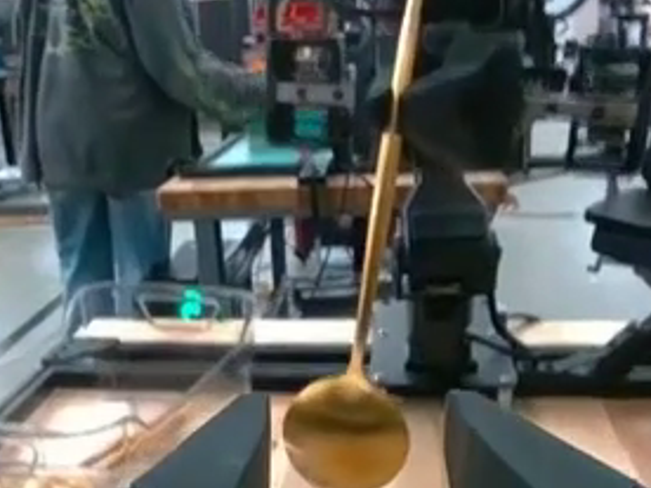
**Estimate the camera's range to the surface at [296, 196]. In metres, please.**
about 1.718 metres

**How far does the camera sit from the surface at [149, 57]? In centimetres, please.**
about 162.0 centimetres

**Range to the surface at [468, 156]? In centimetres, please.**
about 34.1 centimetres

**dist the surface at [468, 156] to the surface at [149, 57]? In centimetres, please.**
about 139.6 centimetres

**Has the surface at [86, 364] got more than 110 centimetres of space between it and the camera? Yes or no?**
no

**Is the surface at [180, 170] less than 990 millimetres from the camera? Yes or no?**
no

